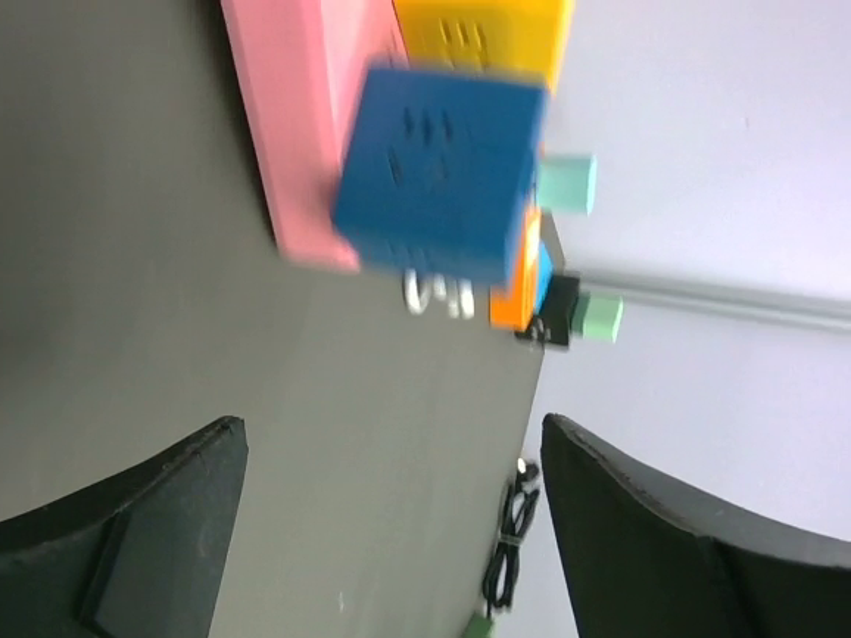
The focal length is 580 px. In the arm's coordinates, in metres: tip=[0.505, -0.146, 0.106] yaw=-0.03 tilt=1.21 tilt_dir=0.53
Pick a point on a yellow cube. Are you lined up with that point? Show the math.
Yellow cube: at (476, 36)
Spot straight below the gripper: (152, 379)
Gap right in the image ~ 0.104 m
Gap up in the image ~ 0.106 m
Image right, in the arm's axes = (cos(yaw), sin(yaw)) = (cos(-0.03), sin(-0.03)) = (1.000, -0.030)
Image up, in the arm's axes = (-sin(yaw), cos(yaw)) = (0.030, 1.000)
Move = gap right * image right + gap up * image up = 0.104 * (1.000, -0.030) + 0.106 * (0.030, 1.000) = (0.107, 0.103) m
Goal = tip + move = (0.505, -0.146) + (0.107, 0.103) = (0.612, -0.043) m
Distance to move = sqrt(0.107**2 + 0.103**2) = 0.149 m
Lined up (within 0.02 m)? 0.149 >= 0.02, so no
